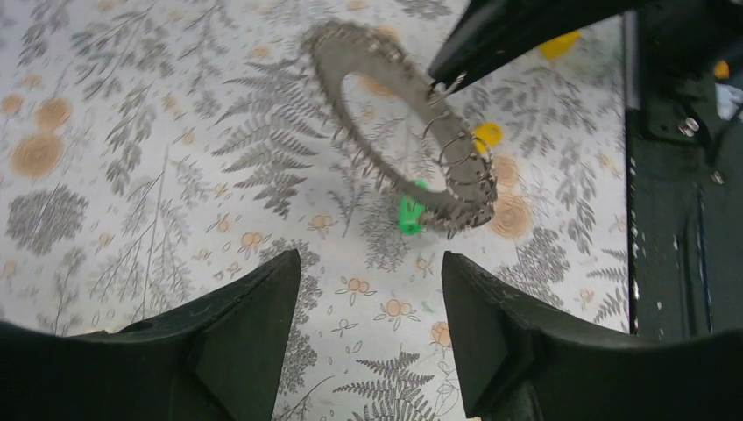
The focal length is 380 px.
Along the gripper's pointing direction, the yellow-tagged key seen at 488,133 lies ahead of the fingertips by 19.9 centimetres.
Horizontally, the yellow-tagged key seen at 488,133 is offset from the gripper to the right.
